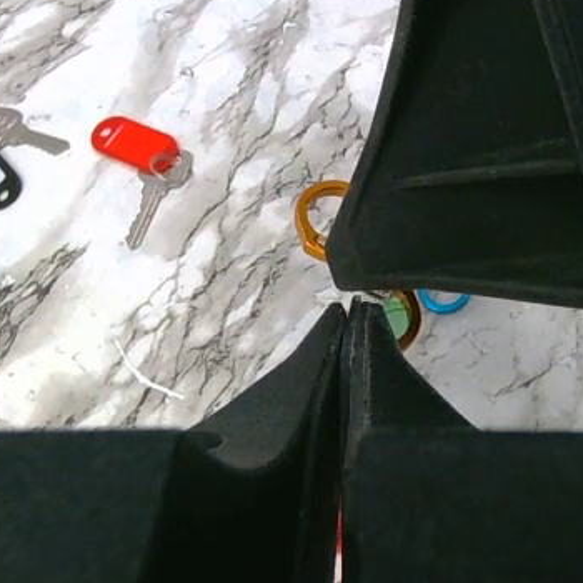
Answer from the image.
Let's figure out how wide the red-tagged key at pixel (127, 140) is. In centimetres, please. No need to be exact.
2 centimetres.

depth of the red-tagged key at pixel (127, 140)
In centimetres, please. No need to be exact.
32 centimetres.

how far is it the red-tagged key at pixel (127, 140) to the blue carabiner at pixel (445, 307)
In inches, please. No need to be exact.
7 inches.

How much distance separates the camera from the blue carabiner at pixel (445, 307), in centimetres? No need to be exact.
26 centimetres.

